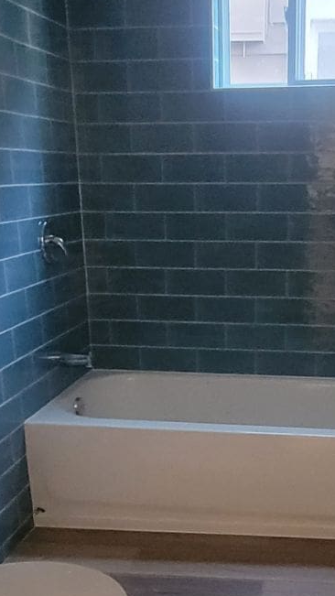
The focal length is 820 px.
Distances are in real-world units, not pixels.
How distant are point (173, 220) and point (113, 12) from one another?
820mm

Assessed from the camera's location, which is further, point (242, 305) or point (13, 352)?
point (242, 305)

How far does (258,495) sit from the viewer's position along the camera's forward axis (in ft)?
9.06

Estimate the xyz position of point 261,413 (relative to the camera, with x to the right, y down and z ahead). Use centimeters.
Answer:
(40, 49, 346)

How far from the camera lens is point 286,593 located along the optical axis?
94.3 inches

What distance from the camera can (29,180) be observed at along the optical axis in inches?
119

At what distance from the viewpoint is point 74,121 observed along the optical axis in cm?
356

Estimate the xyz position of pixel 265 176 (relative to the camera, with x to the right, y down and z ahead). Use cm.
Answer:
(40, -48, 340)

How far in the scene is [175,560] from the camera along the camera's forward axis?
2.65 meters

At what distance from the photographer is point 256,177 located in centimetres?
341

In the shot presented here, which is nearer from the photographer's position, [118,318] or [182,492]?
[182,492]

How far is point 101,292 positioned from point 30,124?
0.84 metres

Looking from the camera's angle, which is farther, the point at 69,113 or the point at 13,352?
the point at 69,113

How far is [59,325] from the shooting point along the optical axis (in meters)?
3.31

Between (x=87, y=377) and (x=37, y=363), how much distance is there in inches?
18.8

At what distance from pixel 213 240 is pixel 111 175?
1.64ft

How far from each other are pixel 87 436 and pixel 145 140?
4.25 feet

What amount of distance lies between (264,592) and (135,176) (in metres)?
1.84

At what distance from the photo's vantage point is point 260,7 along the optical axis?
11.4 ft

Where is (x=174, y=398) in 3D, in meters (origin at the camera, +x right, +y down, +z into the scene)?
(0.03, 0.44, 3.55)

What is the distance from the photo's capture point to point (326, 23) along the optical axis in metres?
3.38
